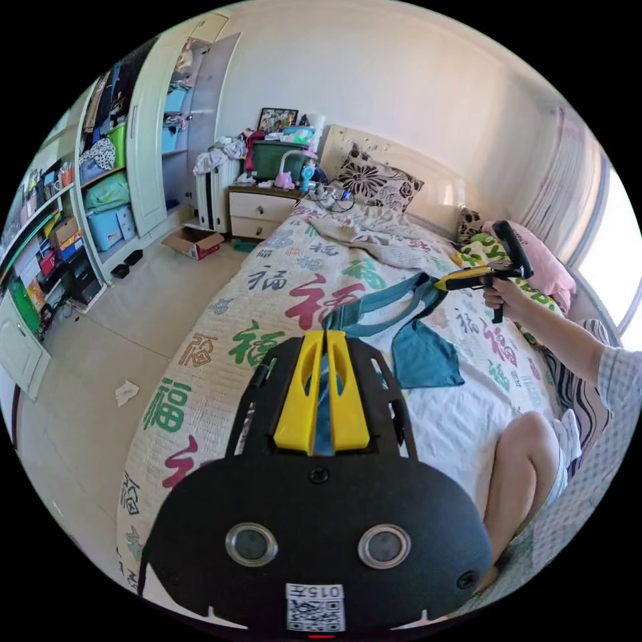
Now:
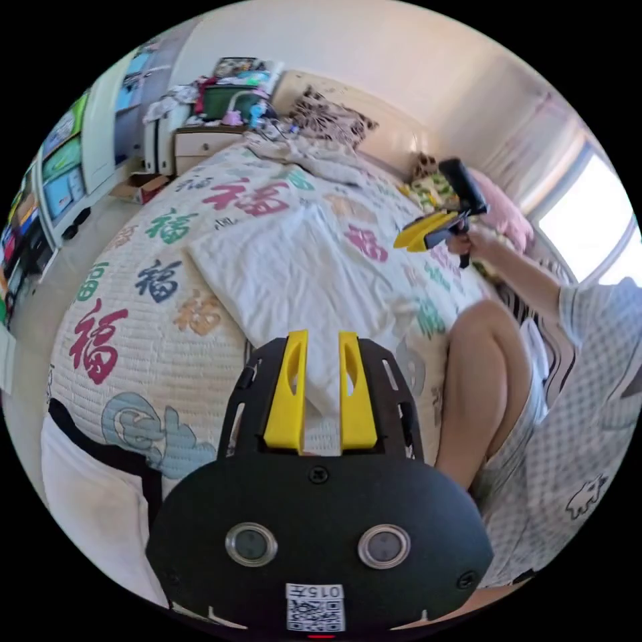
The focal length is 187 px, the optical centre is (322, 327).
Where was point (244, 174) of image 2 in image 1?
[316, 268]
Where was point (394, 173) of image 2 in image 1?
[442, 234]
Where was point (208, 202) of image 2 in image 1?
[291, 316]
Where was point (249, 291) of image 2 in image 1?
hidden
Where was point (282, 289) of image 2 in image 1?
hidden
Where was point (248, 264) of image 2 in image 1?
hidden
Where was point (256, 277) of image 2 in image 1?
hidden
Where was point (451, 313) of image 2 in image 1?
[508, 417]
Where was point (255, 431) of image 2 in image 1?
on the gripper
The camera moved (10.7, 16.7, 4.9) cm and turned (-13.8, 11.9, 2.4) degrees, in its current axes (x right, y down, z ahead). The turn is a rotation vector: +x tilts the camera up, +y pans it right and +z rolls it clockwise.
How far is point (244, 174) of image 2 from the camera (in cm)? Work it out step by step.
Same point in image 1: (316, 268)
Lens distortion: too large to triangulate
Depth ≈ 43.9 cm
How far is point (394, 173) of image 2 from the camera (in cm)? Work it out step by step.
Same point in image 1: (442, 234)
Lens distortion: too large to triangulate
Depth ≈ 132.3 cm
